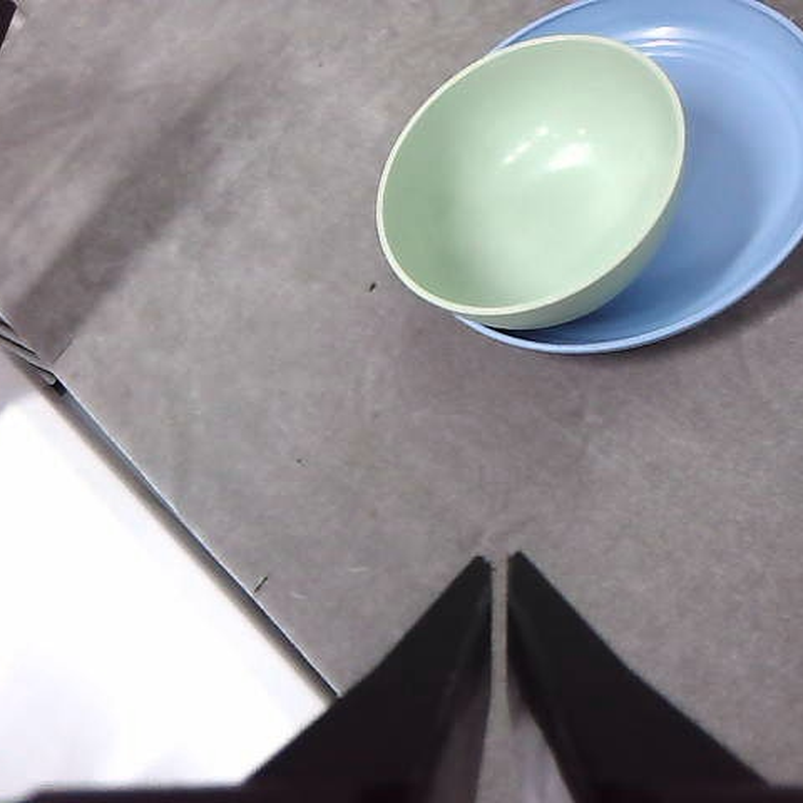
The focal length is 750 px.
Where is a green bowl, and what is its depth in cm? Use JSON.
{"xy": [534, 176], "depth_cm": 37.4}
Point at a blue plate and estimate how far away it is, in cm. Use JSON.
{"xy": [748, 166], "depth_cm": 33.3}
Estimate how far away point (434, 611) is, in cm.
10.1
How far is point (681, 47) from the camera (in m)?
0.376
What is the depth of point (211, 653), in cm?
34.4
